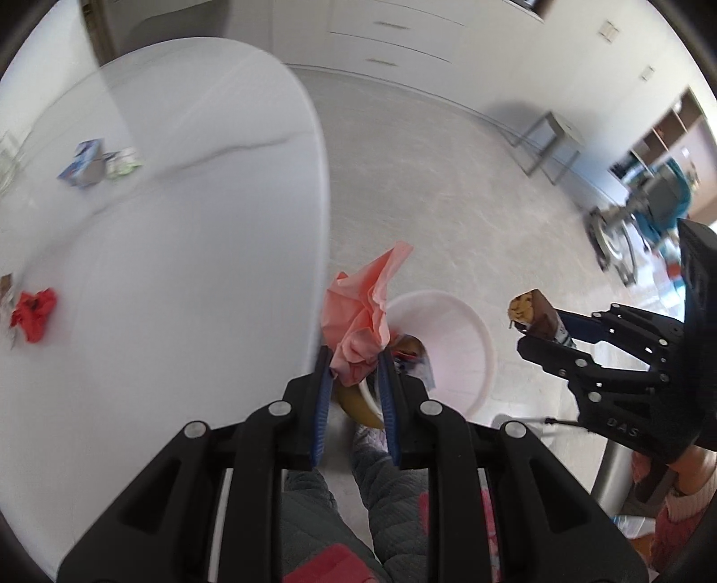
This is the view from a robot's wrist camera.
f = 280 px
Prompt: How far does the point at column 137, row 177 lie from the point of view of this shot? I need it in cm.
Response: From where the picture was taken, the point at column 137, row 177 is about 21.9 cm away.

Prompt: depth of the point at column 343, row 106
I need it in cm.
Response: The point at column 343, row 106 is at a depth of 133.7 cm.

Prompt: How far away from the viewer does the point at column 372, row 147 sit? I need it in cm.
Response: The distance from the camera to the point at column 372, row 147 is 125.4 cm.

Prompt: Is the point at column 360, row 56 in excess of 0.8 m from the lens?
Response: yes

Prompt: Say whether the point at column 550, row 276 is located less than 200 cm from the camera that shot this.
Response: yes

